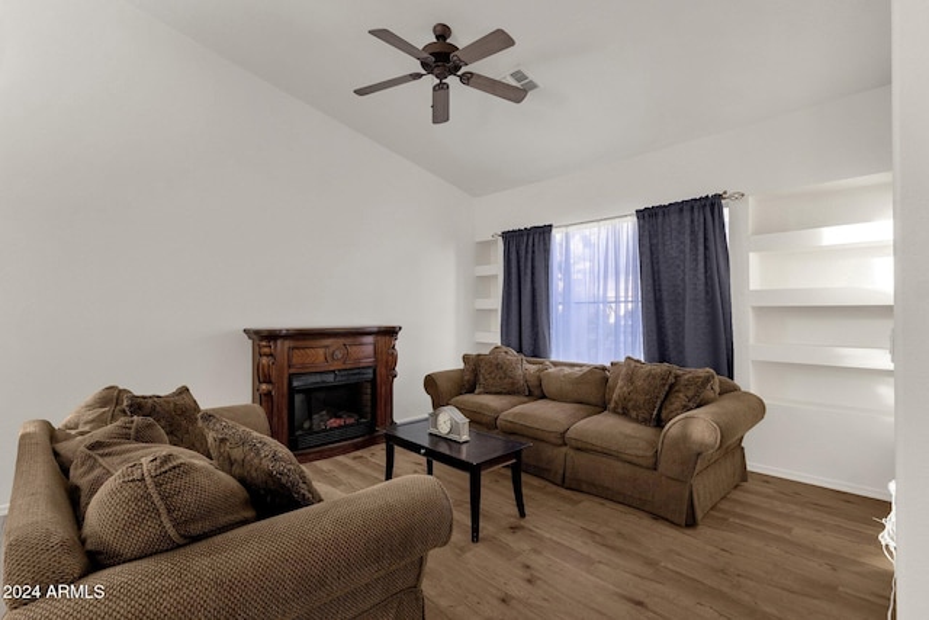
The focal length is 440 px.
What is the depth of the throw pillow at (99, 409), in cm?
205.7
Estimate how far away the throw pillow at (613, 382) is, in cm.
365.6
